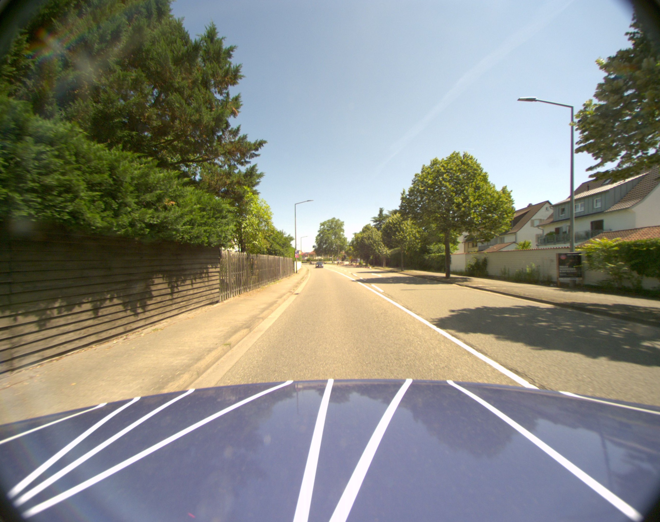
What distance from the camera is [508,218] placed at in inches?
511

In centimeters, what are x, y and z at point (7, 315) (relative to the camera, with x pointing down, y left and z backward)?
(66, 411, -294)

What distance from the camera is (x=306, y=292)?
12.4 metres

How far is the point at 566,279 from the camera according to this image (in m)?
10.4

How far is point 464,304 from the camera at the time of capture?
9.23m

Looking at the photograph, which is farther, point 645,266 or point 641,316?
point 645,266

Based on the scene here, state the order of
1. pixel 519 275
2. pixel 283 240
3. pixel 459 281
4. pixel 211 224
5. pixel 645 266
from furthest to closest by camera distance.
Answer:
pixel 283 240, pixel 459 281, pixel 519 275, pixel 645 266, pixel 211 224

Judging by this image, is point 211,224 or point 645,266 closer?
point 211,224

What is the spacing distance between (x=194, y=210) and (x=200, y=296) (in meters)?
2.64

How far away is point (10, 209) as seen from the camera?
2.55 metres

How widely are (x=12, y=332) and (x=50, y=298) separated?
53 cm

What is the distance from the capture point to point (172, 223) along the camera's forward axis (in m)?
4.43

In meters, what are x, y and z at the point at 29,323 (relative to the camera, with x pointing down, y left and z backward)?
(0.81, 4.07, -3.13)

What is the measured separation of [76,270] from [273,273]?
41.0ft

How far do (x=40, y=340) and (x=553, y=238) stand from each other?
137 ft

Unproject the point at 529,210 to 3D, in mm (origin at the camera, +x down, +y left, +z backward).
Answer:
(-9957, -37338, -43669)

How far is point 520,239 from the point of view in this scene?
39.6 m

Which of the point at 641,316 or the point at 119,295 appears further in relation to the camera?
the point at 641,316

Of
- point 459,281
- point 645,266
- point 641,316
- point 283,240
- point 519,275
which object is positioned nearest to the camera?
point 641,316

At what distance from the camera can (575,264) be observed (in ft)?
33.9

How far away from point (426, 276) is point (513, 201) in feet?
42.6

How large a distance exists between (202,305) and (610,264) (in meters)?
15.3

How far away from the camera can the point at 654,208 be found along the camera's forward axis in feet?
71.0
